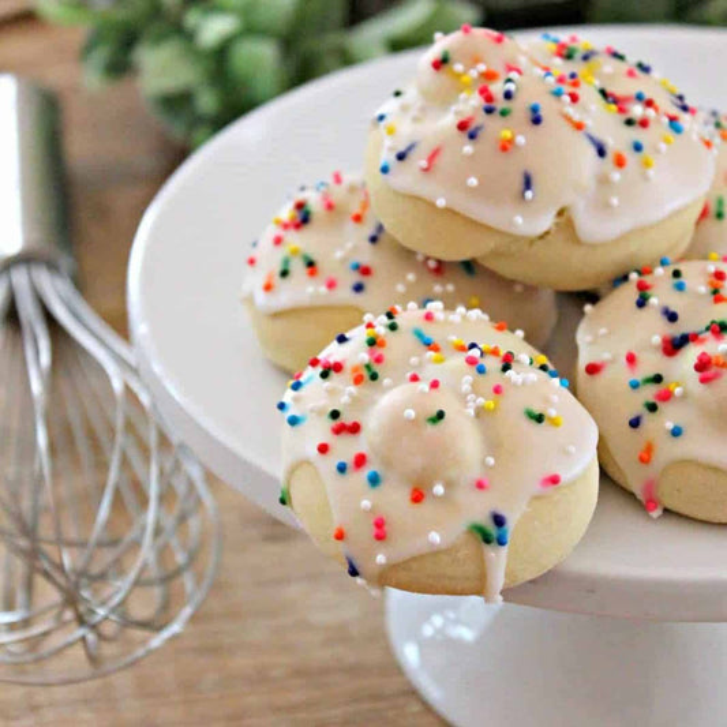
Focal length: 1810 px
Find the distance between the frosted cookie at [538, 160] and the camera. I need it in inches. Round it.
approximately 13in

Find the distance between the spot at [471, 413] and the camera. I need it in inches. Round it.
approximately 12in

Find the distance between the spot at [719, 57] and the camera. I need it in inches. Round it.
approximately 17in

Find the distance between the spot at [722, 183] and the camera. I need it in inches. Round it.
approximately 14in

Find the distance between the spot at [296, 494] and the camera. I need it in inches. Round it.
approximately 12in

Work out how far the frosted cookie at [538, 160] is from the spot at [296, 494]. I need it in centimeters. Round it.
approximately 7cm

